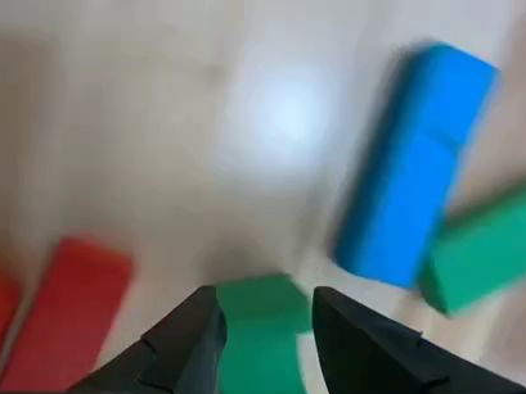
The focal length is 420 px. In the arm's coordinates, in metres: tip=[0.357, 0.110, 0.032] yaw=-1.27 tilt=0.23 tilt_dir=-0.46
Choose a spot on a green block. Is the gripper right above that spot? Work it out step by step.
Green block: at (261, 345)
Where the gripper would land: (246, 271)
Gap right in the image ≈ -0.001 m
Gap up in the image ≈ -0.013 m
Image right, in the arm's axes = (cos(yaw), sin(yaw)) = (cos(-1.27), sin(-1.27)) = (0.296, -0.955)
Image up, in the arm's axes = (-sin(yaw), cos(yaw)) = (0.955, 0.296)
Move = gap right × image right + gap up × image up = -0.001 × (0.296, -0.955) + (-0.013) × (0.955, 0.296) = (-0.013, -0.003) m
Target = tip + move = (0.357, 0.110) + (-0.013, -0.003) = (0.344, 0.107) m
Distance to move = √((-0.013)² + (-0.003)²) = 0.013 m
Lined up (within 0.02 m)? 0.013 < 0.02, so yes
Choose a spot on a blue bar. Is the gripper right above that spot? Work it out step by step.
Blue bar: at (414, 162)
Where the gripper would land: (246, 271)
Gap right in the image ≈ 0.051 m
Gap up in the image ≈ 0.036 m
Image right, in the arm's axes = (cos(yaw), sin(yaw)) = (cos(-1.27), sin(-1.27)) = (0.296, -0.955)
Image up, in the arm's axes = (-sin(yaw), cos(yaw)) = (0.955, 0.296)
Move = gap right × image right + gap up × image up = 0.051 × (0.296, -0.955) + 0.036 × (0.955, 0.296) = (0.049, -0.038) m
Target = tip + move = (0.357, 0.110) + (0.049, -0.038) = (0.406, 0.072) m
Distance to move = √(0.049² + (-0.038)²) = 0.062 m
Lined up (within 0.02 m)? 0.062 ≥ 0.02, so no
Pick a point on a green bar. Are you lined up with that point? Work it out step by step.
Green bar: at (507, 241)
Where the gripper would land: (246, 271)
Gap right in the image ≈ 0.089 m
Gap up in the image ≈ 0.010 m
Image right, in the arm's axes = (cos(yaw), sin(yaw)) = (cos(-1.27), sin(-1.27)) = (0.296, -0.955)
Image up, in the arm's axes = (-sin(yaw), cos(yaw)) = (0.955, 0.296)
Move = gap right × image right + gap up × image up = 0.089 × (0.296, -0.955) + 0.010 × (0.955, 0.296) = (0.036, -0.082) m
Target = tip + move = (0.357, 0.110) + (0.036, -0.082) = (0.393, 0.028) m
Distance to move = √(0.036² + (-0.082)²) = 0.090 m
Lined up (within 0.02 m)? 0.090 ≥ 0.02, so no
